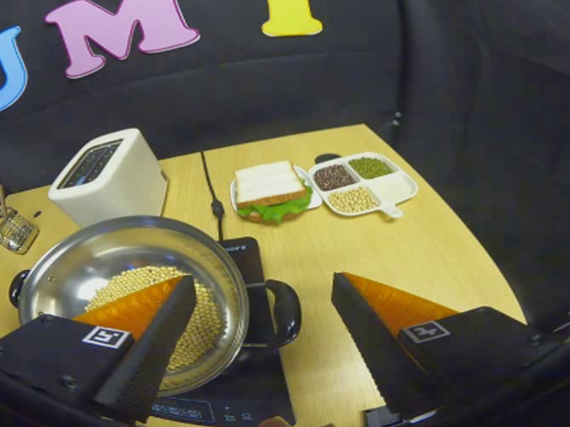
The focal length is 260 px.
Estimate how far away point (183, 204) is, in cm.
43.3
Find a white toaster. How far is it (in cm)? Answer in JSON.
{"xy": [108, 186], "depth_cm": 28.5}
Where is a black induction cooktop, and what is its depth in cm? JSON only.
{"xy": [256, 381], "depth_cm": 17.4}
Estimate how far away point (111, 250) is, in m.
0.26
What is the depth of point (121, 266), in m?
0.26
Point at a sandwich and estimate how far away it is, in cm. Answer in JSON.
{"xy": [271, 188], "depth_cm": 36.5}
